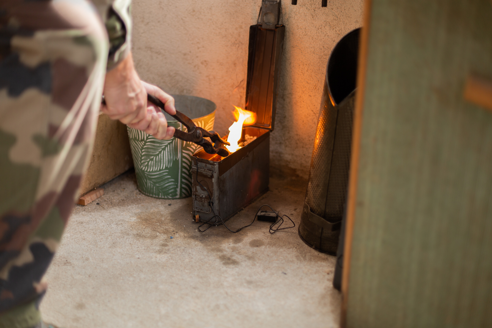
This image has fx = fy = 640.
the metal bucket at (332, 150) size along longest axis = 0.42 m
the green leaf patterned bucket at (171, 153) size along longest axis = 0.25 m
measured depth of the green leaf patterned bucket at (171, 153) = 1.42 m
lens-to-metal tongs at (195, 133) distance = 1.24 m
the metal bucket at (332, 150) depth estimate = 1.19 m
